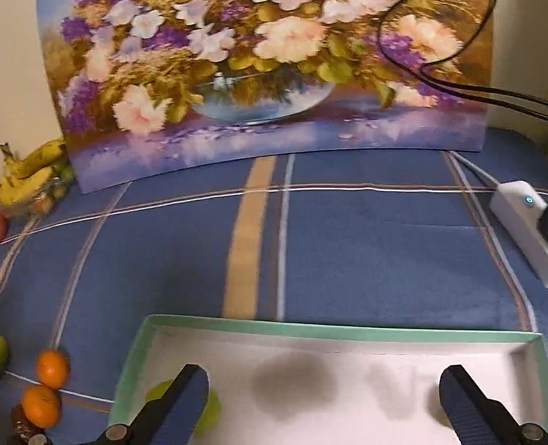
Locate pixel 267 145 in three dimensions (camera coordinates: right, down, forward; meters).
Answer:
(-0.009, -0.094, 0.372)

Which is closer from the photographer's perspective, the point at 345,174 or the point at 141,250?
the point at 141,250

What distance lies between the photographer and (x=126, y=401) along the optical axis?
0.171 metres

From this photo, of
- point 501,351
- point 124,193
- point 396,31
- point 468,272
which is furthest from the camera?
point 124,193

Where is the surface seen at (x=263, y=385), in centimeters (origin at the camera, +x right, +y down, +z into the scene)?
(-0.9, 10.5, 18.3)

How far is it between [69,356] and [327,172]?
324 mm

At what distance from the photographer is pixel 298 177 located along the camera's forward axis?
0.332 m

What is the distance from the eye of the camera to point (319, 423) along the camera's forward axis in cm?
15.8

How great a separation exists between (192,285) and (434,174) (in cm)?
27.5

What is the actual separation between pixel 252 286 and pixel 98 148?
326 mm

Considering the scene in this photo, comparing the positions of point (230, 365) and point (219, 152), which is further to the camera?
point (219, 152)

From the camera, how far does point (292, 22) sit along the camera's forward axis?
0.950 feet

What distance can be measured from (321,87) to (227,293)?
0.244 metres

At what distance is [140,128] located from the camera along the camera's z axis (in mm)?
371

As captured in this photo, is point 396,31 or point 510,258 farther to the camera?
point 396,31

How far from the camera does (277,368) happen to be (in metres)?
0.190

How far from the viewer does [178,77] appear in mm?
334

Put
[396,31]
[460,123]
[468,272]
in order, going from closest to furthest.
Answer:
1. [468,272]
2. [396,31]
3. [460,123]

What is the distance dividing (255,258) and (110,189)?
287 mm

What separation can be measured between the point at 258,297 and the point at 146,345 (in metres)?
0.093

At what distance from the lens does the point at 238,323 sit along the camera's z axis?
193 millimetres

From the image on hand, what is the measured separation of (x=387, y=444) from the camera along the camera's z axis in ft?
0.458

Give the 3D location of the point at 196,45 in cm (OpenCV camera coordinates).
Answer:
(-9.5, -20.9, 31.1)
